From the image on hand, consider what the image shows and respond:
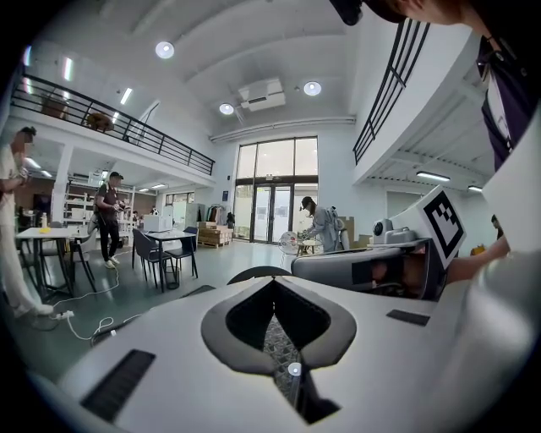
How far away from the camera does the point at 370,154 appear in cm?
225.3

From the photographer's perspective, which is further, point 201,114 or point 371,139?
point 201,114

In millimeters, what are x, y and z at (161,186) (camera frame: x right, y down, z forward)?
(-4943, -1323, 4663)

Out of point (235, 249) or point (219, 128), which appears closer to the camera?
point (235, 249)

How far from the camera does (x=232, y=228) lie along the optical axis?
4557 mm

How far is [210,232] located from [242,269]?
1.981m

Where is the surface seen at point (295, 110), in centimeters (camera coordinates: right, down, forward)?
(86.7, -391.1, 393.1)

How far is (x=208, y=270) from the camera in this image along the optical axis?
7.080 feet

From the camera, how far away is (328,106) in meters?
3.555

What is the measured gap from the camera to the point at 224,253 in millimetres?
3267

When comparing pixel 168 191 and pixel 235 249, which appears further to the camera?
pixel 168 191

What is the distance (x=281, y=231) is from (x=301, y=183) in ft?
6.124

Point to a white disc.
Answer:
[295, 369]

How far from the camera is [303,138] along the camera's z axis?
4.421 m

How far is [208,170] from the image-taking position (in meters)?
5.191

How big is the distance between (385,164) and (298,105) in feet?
11.820

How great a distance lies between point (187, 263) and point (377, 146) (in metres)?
4.477

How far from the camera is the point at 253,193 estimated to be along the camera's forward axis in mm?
4932
